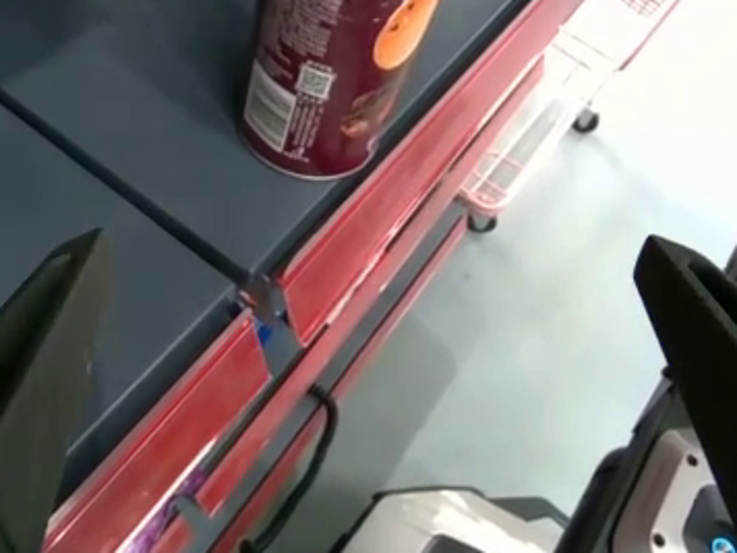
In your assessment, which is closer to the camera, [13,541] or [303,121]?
[13,541]

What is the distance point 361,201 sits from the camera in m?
0.307

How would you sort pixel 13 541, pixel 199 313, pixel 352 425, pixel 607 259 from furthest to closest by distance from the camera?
1. pixel 607 259
2. pixel 352 425
3. pixel 199 313
4. pixel 13 541

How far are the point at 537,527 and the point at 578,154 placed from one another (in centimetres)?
102.9

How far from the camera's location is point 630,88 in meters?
1.975

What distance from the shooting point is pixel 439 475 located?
1.223 metres

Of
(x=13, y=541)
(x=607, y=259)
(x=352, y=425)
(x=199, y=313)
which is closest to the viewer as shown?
(x=13, y=541)

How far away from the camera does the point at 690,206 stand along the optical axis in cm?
181.4

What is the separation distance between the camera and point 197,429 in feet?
0.846

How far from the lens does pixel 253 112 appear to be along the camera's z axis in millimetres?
283

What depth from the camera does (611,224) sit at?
1.693m

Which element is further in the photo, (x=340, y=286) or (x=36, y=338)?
(x=340, y=286)

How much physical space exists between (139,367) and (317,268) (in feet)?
0.291

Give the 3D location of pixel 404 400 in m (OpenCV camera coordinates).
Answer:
(0.064, 0.233, 1.266)

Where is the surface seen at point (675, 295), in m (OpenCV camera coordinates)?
(0.052, 0.003, 0.120)

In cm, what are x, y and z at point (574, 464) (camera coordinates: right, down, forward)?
(39.4, 36.7, 133.5)

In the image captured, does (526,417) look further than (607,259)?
No

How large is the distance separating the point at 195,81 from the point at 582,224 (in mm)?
1468

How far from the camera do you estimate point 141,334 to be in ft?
0.802

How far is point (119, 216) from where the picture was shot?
26.7 centimetres

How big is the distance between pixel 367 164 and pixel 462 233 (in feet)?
3.907

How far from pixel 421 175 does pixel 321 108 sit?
10.1 cm

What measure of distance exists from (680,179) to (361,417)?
1168 mm
